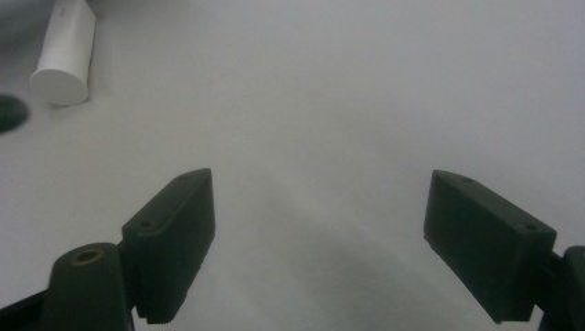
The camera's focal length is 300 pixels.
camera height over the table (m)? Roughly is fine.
0.14
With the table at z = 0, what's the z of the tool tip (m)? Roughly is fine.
0.04
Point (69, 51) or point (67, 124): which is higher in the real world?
point (69, 51)
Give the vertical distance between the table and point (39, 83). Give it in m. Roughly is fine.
0.02
